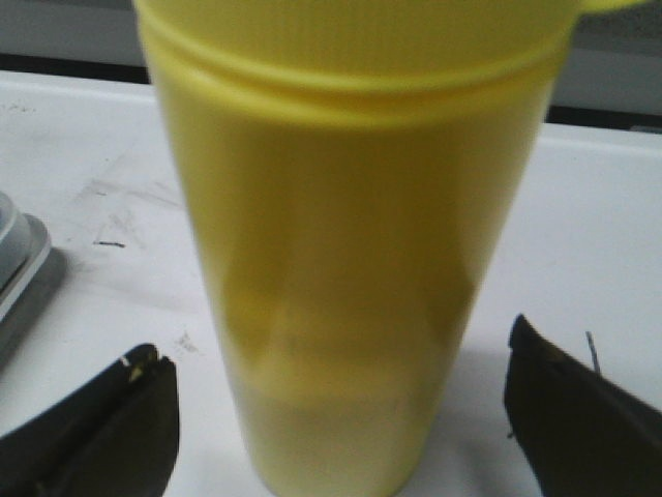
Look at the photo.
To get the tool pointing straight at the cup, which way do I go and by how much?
right 0.1 centimeters / up 6.0 centimeters

